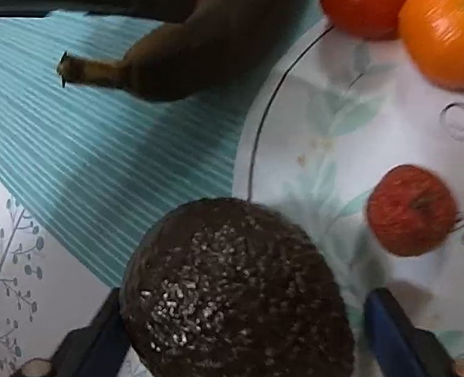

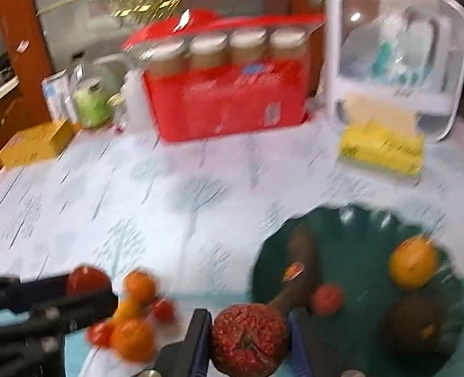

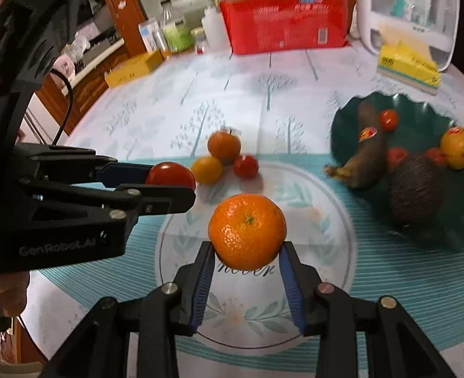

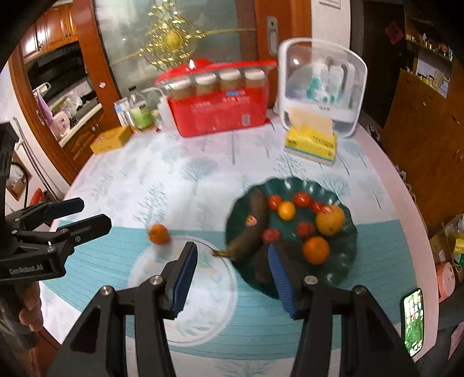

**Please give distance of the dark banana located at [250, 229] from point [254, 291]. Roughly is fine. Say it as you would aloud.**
Ten centimetres

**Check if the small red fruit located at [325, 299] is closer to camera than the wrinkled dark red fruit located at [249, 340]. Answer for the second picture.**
No

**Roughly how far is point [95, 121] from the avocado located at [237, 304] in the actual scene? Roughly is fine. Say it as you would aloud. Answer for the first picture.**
Thirteen centimetres

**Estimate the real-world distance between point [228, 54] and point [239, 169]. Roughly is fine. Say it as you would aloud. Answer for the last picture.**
Forty-seven centimetres

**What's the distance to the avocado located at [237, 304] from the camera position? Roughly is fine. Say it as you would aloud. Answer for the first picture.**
Eight centimetres

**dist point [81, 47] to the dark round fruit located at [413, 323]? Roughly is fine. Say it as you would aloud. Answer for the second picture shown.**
Eighty-three centimetres

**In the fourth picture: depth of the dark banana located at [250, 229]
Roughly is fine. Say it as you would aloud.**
Twenty-eight centimetres

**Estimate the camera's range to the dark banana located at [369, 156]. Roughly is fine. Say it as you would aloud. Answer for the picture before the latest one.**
Seventeen centimetres

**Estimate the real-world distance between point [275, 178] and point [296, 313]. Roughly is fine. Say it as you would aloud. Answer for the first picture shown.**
Seven centimetres

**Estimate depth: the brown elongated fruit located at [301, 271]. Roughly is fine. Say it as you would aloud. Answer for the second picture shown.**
Thirty centimetres

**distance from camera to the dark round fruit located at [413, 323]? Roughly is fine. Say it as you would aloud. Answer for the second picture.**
Twenty-one centimetres

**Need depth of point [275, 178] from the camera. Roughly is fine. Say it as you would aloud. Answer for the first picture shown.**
Fourteen centimetres

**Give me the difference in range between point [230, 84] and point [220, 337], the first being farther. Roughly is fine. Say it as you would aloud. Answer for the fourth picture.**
Nineteen centimetres

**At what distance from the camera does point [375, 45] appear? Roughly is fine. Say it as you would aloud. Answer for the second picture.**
Fifty-two centimetres

